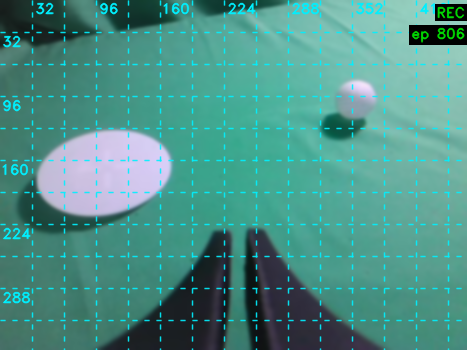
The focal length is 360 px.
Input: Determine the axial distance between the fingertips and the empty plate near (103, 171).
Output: about 21.3 centimeters
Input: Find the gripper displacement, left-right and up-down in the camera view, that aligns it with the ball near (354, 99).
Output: right: 11.6 centimeters, up: 0.3 centimeters
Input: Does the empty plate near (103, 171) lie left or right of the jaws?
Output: left
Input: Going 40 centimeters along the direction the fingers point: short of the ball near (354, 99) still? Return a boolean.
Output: false
